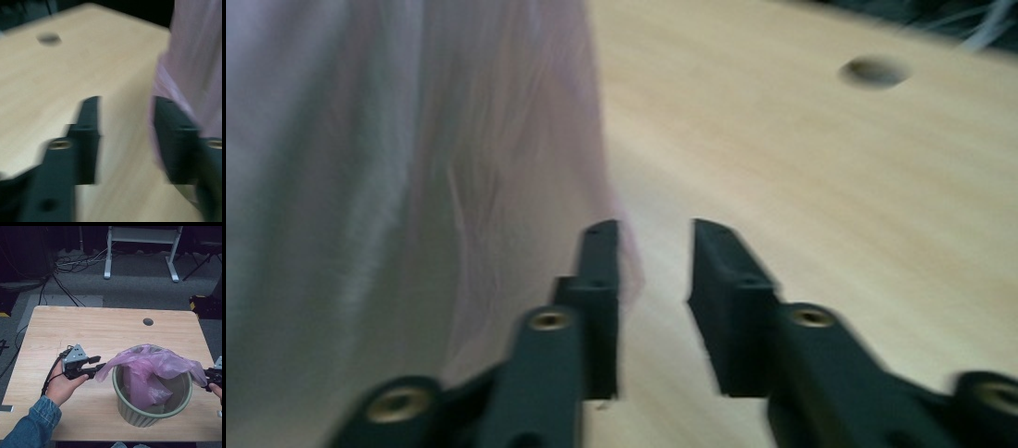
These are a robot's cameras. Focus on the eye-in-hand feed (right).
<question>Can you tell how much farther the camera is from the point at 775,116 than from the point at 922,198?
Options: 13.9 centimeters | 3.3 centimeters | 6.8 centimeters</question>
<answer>6.8 centimeters</answer>
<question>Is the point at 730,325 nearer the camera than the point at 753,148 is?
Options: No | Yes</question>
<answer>Yes</answer>
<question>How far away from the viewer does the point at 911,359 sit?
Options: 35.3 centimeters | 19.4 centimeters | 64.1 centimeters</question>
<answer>19.4 centimeters</answer>
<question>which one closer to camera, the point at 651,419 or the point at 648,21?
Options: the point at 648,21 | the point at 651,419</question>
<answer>the point at 651,419</answer>
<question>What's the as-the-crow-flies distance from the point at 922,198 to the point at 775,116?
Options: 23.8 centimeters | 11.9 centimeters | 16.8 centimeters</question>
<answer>11.9 centimeters</answer>
